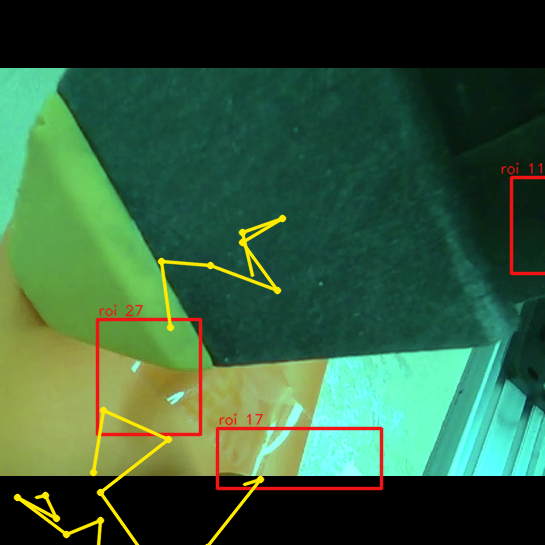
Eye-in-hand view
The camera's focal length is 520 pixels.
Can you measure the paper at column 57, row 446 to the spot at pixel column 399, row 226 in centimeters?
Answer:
As the crow flies, the paper at column 57, row 446 to the spot at pixel column 399, row 226 is 6.2cm.
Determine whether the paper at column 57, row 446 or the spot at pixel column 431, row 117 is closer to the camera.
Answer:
Between the spot at pixel column 431, row 117 and the paper at column 57, row 446, the nearer to the camera turns out to be the spot at pixel column 431, row 117.
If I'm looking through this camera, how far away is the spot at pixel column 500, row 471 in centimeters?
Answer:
The estimated depth of the spot at pixel column 500, row 471 from the camera is 34.3cm.
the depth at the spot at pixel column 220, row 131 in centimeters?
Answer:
The spot at pixel column 220, row 131 sits 5.4cm from the camera.
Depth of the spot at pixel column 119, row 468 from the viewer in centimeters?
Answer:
The depth of the spot at pixel column 119, row 468 is 8.2cm.
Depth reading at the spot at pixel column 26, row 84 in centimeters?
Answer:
In camera coordinates, the spot at pixel column 26, row 84 has a depth of 25.5cm.
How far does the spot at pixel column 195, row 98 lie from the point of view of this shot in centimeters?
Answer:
The spot at pixel column 195, row 98 is at a depth of 5.3cm.
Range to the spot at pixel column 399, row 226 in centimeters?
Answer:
The camera sees the spot at pixel column 399, row 226 at a depth of 5.5cm.
